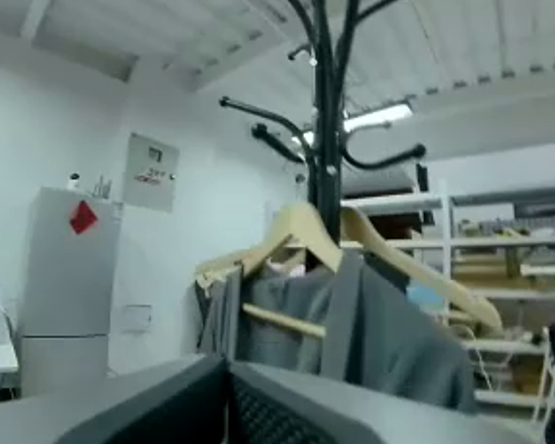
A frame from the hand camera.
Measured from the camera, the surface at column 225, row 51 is 214.1 centimetres away.
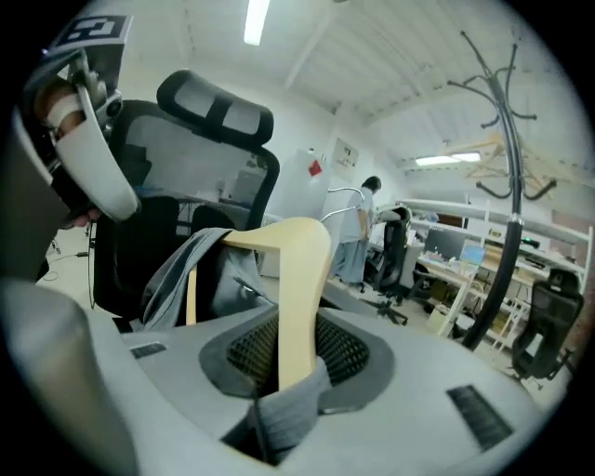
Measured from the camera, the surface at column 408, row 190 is 298.5 centimetres away.
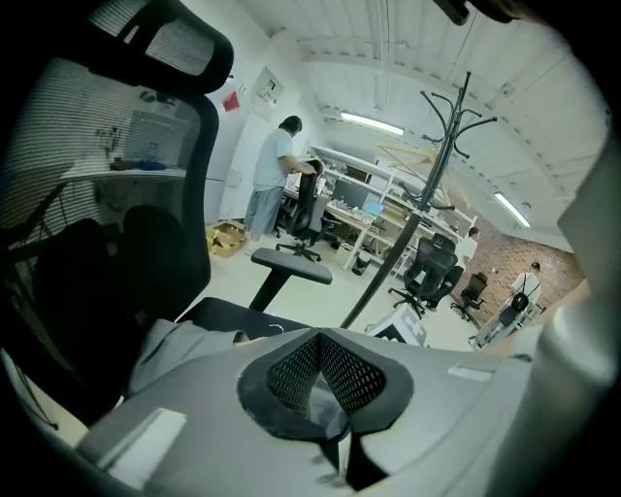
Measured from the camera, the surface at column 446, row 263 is 129.6 centimetres away.
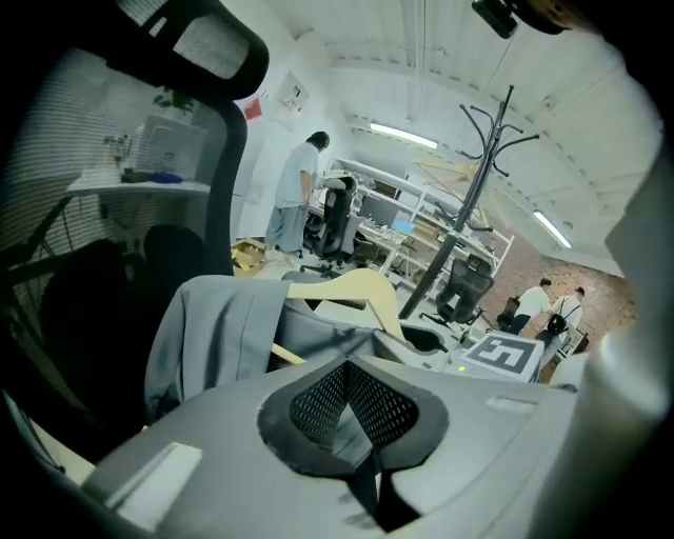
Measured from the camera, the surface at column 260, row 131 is 97.5 centimetres away.
